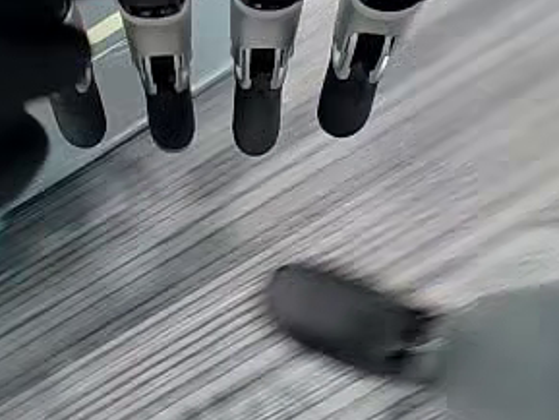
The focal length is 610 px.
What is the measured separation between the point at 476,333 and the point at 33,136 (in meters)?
0.220

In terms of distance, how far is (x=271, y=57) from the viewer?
15.9 centimetres

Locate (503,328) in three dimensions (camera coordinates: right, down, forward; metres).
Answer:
(0.082, 0.044, 0.235)

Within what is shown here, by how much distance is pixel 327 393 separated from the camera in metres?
0.408

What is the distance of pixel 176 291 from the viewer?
426 mm

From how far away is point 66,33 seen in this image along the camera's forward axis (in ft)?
0.202

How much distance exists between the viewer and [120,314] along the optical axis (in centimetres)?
42.0

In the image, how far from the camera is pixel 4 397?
1.311 feet

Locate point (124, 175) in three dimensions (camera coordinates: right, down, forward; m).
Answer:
(-0.116, -0.026, 0.450)

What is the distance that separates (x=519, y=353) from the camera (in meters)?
0.223

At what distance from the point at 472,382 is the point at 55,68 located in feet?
0.728

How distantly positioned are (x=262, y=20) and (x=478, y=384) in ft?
0.541

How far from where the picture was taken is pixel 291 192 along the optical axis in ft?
1.478

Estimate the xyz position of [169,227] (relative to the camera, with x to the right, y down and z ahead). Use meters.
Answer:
(-0.081, 0.013, 0.440)

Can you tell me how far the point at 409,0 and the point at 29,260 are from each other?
0.372m

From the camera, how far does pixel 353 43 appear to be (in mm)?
152
